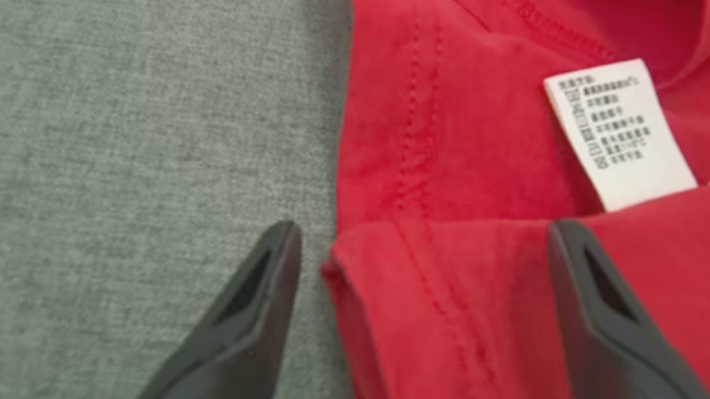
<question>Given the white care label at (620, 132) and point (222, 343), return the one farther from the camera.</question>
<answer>The white care label at (620, 132) is further away.</answer>
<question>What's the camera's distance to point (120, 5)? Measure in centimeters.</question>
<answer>About 14.6 cm.</answer>
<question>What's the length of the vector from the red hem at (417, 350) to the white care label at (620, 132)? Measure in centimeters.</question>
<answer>Around 7.1 cm.</answer>
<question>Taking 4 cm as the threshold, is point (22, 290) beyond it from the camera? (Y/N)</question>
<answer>Y.</answer>
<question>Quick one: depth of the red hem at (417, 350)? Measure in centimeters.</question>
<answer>Roughly 9.6 cm from the viewpoint.</answer>
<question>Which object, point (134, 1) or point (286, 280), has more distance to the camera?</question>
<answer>It's point (134, 1).</answer>
